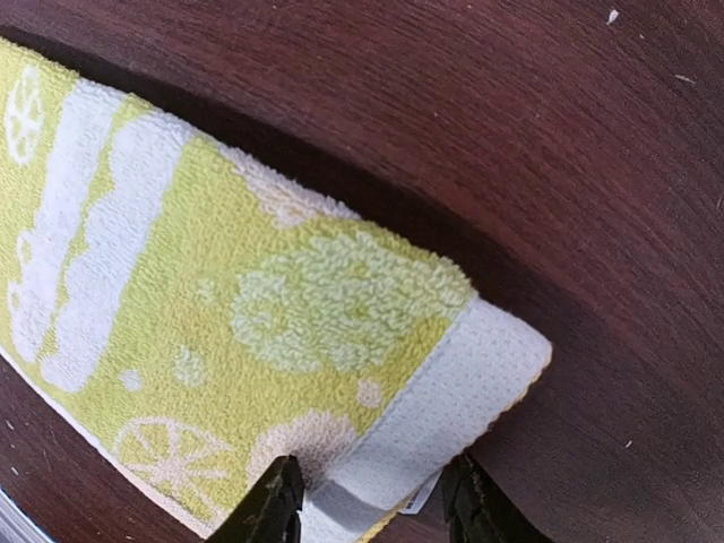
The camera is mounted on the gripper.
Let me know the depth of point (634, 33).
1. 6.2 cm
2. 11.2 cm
1

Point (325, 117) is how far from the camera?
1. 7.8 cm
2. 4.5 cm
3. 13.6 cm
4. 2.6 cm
1

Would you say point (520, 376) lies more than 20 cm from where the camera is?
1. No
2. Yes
1

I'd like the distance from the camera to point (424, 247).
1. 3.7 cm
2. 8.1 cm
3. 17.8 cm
2

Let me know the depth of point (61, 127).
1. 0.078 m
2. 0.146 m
1

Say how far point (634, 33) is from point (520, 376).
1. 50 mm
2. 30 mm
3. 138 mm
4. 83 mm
4

